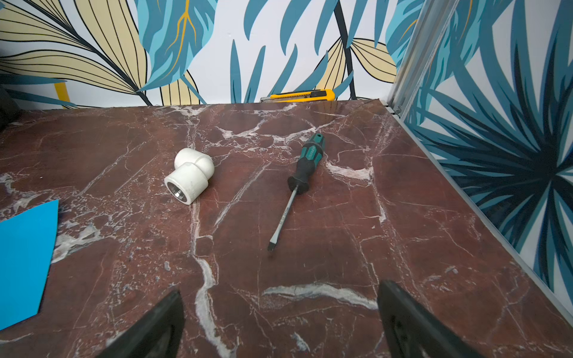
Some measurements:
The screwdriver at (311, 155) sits 0.185 m from the gripper's fingertips.
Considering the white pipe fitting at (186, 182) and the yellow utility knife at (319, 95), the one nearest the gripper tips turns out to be the white pipe fitting.
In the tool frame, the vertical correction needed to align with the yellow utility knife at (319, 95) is 0.042 m up.
